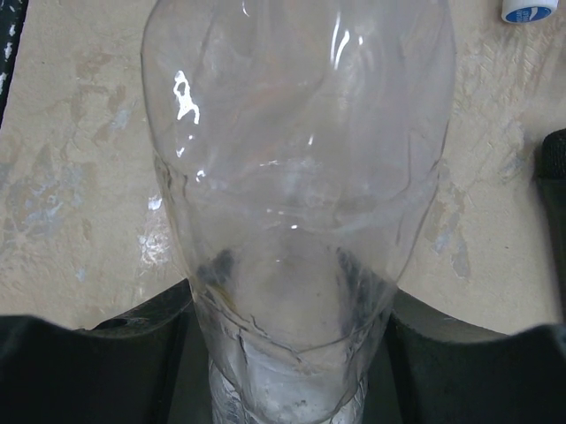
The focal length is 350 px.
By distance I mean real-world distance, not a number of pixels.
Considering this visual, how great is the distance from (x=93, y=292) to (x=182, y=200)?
0.293 feet

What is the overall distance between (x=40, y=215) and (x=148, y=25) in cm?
14.5

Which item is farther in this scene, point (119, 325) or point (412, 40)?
point (412, 40)

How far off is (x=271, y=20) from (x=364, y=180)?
0.123 meters

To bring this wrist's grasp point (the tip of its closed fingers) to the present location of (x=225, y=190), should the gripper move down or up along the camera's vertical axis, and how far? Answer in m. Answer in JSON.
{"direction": "up", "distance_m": 0.036}

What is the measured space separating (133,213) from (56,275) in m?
0.068

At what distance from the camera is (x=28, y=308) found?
0.235m

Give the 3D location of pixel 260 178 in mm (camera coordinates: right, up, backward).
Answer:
(-20, 26, -238)

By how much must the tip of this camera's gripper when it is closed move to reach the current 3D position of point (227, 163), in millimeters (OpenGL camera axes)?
(-41, 54, -87)

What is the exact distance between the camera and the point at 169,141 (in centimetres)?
23.2

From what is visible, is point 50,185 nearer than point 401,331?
No

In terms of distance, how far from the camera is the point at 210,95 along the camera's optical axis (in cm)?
23.0

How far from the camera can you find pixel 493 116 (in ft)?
0.806

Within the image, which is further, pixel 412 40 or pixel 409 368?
pixel 412 40

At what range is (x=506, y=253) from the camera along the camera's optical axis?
0.255 m

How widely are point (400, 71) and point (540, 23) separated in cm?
10.8

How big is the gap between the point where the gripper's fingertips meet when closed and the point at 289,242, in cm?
9.1

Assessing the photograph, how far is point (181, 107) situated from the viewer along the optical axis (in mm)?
230

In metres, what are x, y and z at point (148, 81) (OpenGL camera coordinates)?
(-0.093, 0.089, -0.227)

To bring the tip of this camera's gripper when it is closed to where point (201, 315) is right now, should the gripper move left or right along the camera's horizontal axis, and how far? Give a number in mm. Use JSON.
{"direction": "left", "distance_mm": 21}

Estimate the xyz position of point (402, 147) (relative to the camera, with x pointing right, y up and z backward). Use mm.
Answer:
(78, 49, -241)

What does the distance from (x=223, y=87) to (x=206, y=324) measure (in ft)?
0.592

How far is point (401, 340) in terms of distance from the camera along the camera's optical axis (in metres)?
0.068

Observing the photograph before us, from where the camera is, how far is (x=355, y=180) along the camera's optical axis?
240 millimetres

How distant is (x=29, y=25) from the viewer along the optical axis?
220 millimetres
